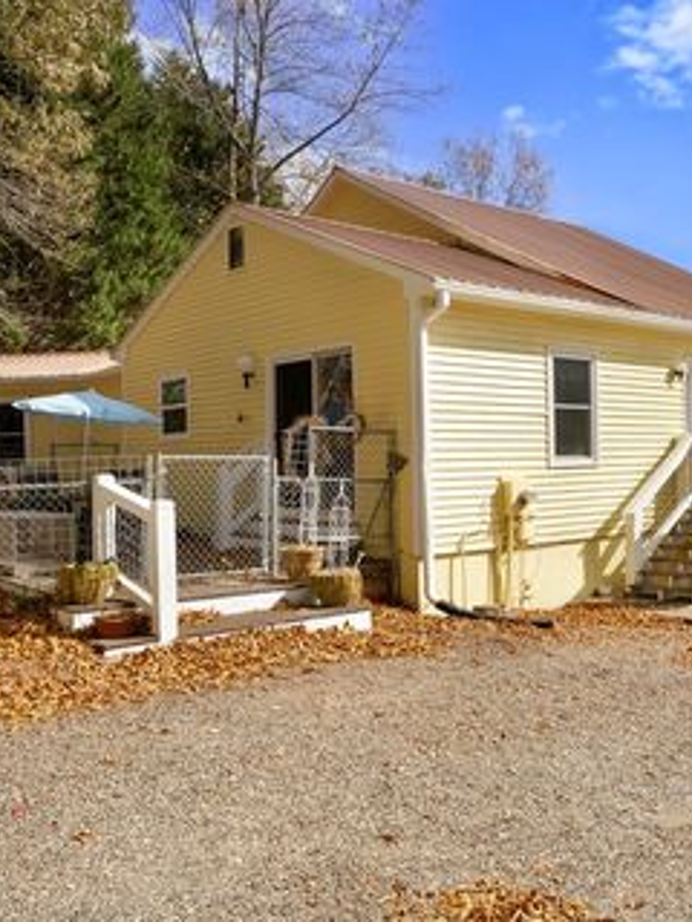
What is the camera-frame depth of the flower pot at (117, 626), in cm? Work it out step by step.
Opposite edges: (93, 628), (147, 622)
Real size across the line of sight: about 43.4 cm
Size in pixels = sqrt((147 - 93)^2 + (628 - 622)^2) = 54 px
Focal length: about 1020 px
Depth = focal length * real size / size in pixels = 1020 * 43.4 / 54 = 819.8 cm
